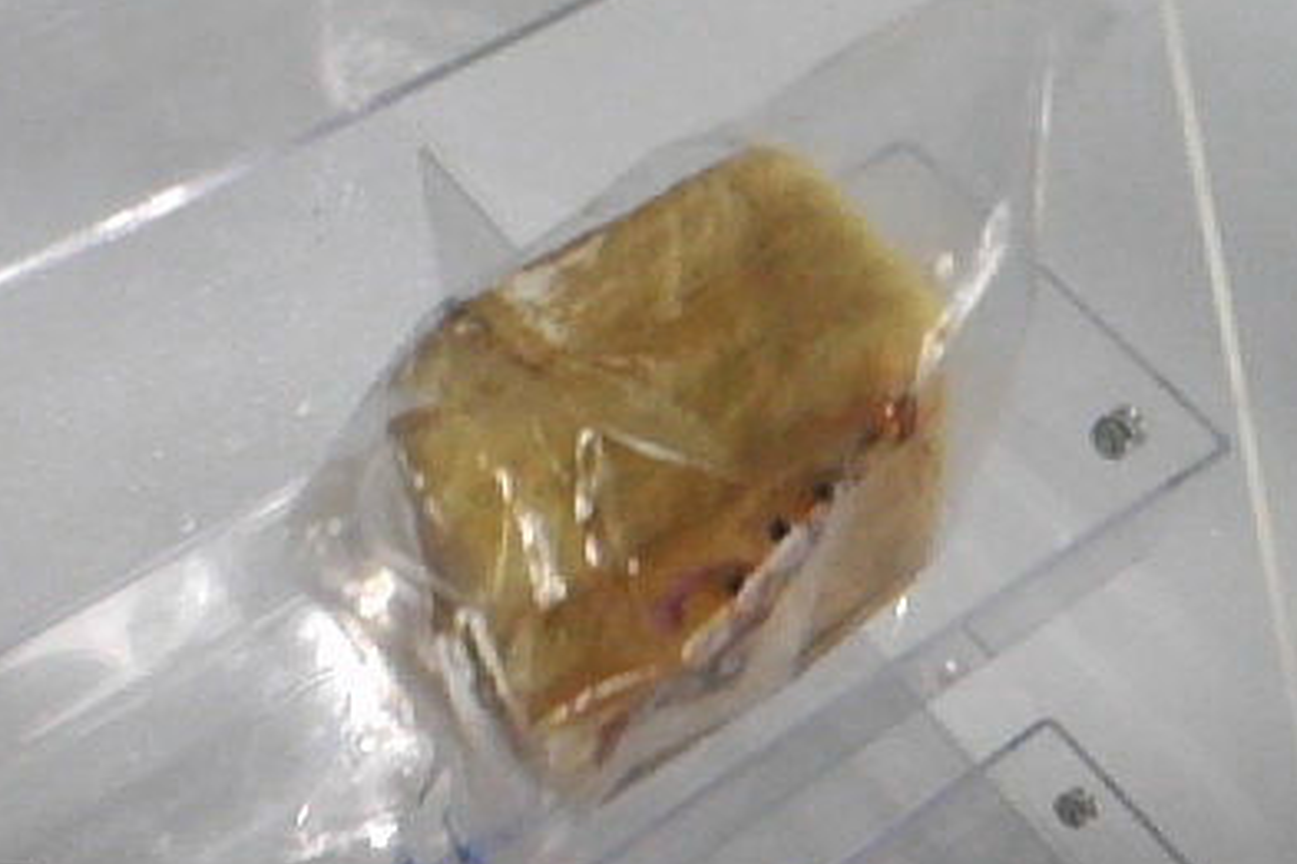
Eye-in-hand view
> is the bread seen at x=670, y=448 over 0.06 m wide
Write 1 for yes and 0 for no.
1
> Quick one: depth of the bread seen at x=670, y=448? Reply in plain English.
From the viewpoint of this photo, the bread seen at x=670, y=448 is 20.2 cm away.
